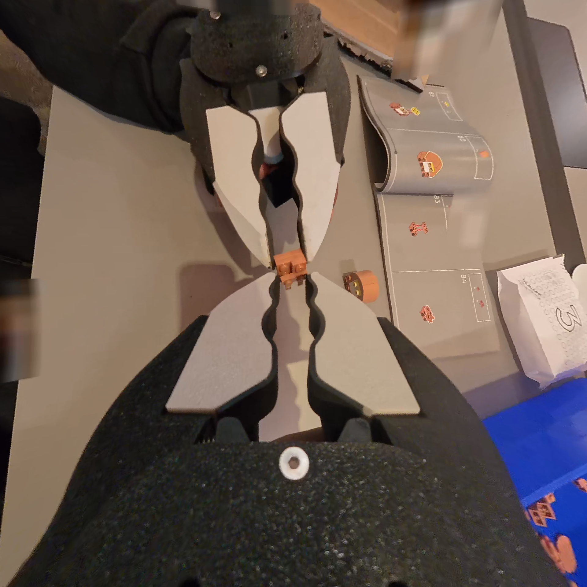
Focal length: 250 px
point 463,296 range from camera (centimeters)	27.5
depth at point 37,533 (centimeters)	17.5
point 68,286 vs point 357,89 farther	point 357,89
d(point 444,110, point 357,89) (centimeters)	11.1
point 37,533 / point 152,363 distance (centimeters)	22.8
